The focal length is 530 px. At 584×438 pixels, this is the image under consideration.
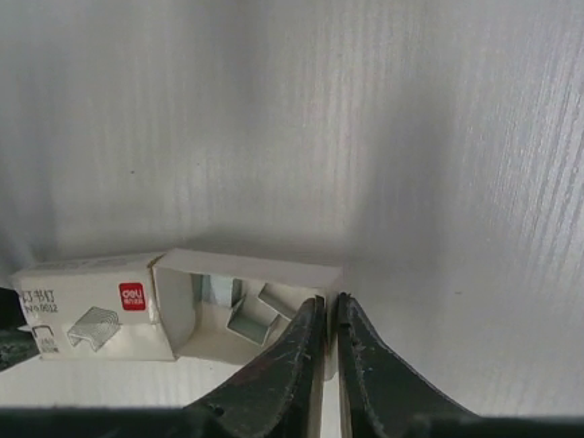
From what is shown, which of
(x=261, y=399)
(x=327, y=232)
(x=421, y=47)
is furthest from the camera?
(x=327, y=232)

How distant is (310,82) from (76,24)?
6.9 centimetres

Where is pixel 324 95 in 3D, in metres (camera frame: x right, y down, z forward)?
(0.009, -0.033, 0.140)

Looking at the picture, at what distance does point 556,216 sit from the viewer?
0.132 meters

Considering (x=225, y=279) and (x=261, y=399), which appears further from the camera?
(x=225, y=279)

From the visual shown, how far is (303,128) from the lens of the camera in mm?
145

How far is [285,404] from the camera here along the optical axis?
77mm

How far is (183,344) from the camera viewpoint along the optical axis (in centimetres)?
16.1

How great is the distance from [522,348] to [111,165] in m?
0.135

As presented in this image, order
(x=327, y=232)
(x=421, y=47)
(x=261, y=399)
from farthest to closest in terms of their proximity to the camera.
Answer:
(x=327, y=232) → (x=421, y=47) → (x=261, y=399)

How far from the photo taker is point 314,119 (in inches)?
5.63

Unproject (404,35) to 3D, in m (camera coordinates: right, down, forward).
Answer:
(0.028, -0.045, 0.129)

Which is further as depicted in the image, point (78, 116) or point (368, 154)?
point (78, 116)

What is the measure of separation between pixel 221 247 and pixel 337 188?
0.042m

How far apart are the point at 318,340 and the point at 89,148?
0.097 meters

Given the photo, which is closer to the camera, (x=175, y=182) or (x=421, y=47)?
(x=421, y=47)

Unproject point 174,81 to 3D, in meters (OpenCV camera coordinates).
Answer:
(-0.032, -0.038, 0.152)

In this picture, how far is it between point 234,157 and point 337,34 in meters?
0.045

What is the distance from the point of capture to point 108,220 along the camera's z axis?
0.174m

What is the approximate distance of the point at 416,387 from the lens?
0.083 metres

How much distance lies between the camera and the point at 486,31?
123 millimetres

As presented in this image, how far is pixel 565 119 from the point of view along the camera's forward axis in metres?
0.124

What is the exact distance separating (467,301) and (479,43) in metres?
0.070
